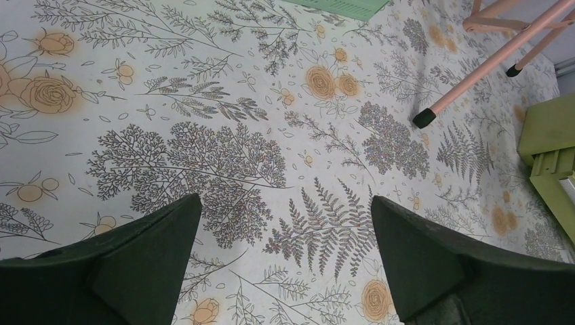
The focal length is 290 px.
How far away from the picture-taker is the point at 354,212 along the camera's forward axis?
0.308 metres

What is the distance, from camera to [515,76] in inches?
24.26

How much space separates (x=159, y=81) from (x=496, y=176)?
0.519 m

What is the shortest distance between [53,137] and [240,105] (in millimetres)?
140

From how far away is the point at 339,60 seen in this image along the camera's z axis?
1.143ft

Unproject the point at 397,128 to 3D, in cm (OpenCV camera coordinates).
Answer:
(13.9, -4.8, 37.4)

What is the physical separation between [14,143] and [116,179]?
6.0cm

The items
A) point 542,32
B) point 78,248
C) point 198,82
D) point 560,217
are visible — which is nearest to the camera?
point 78,248

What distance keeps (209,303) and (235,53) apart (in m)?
0.219

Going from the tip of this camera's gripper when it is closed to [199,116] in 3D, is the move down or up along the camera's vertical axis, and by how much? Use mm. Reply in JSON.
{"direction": "up", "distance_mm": 61}

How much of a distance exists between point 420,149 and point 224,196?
277 millimetres

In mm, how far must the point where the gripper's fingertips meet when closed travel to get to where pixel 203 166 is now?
114

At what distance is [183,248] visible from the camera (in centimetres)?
12.6

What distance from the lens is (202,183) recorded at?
23.5 cm

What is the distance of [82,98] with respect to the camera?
20.5 cm

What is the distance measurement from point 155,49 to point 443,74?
42.7 centimetres

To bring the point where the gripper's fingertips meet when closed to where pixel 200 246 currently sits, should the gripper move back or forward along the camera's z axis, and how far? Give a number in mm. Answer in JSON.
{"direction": "forward", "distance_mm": 74}

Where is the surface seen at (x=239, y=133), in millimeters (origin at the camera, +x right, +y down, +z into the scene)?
(-45, -29, 261)

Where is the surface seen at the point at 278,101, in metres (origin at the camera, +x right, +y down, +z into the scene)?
(-0.010, -0.063, 0.290)

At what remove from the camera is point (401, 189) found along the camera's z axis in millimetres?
353

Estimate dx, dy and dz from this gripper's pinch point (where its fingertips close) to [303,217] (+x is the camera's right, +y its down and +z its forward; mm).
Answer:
(16, 30, 126)

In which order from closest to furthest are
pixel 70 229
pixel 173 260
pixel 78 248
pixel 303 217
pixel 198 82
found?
pixel 78 248 → pixel 173 260 → pixel 70 229 → pixel 198 82 → pixel 303 217

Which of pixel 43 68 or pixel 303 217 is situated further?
pixel 303 217

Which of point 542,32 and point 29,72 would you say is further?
point 542,32

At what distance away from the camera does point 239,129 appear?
26.2 cm

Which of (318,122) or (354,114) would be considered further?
(354,114)

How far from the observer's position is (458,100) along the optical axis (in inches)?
18.56
